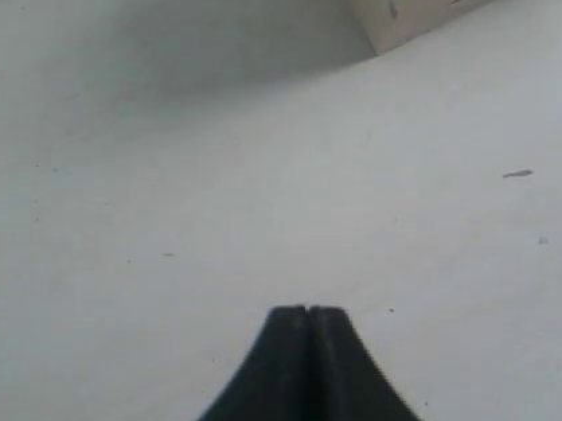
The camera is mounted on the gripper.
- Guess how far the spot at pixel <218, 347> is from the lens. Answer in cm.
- 29.6 centimetres
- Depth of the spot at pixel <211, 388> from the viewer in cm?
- 29.5 centimetres
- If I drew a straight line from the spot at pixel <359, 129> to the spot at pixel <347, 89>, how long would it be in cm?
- 2.0 centimetres
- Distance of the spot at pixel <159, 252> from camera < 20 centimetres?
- no
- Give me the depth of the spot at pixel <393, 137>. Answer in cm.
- 30.4 centimetres
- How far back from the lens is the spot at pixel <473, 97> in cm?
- 30.6 centimetres
